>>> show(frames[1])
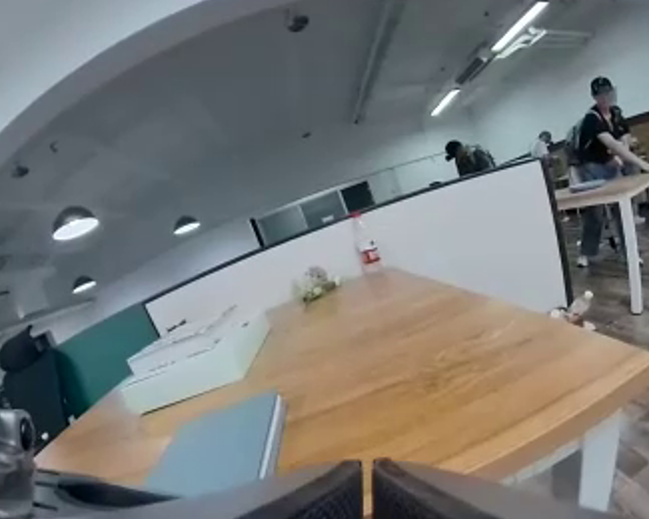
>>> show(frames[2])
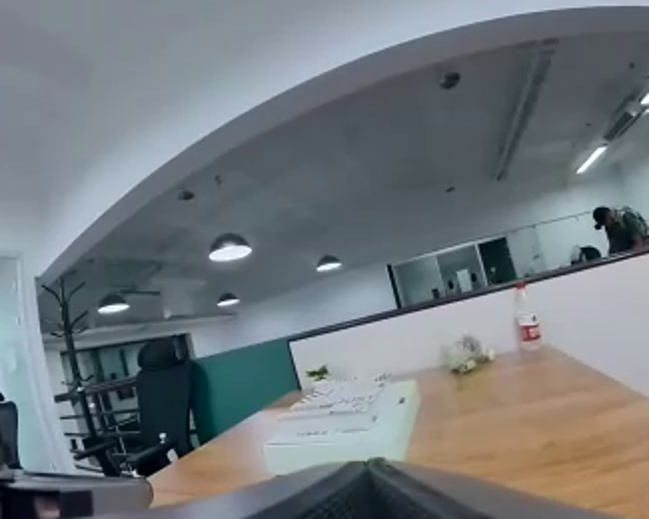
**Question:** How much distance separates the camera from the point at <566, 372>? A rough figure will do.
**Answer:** approximately 521 millimetres

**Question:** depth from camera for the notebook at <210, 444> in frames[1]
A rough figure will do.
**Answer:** approximately 283 millimetres

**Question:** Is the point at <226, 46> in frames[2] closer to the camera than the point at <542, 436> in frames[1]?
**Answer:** no

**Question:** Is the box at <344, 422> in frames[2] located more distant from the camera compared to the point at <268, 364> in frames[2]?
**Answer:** no

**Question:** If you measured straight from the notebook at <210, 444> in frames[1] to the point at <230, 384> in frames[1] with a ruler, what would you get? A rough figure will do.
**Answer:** approximately 195 millimetres

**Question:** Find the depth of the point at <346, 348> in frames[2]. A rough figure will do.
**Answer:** approximately 1075 millimetres

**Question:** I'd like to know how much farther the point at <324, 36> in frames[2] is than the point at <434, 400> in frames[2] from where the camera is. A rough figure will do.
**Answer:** approximately 789 millimetres

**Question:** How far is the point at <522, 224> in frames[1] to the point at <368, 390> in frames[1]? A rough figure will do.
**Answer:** approximately 1182 millimetres

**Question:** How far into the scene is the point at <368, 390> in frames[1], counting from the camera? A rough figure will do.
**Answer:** approximately 295 millimetres

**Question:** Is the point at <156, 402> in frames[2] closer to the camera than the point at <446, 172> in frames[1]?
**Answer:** yes

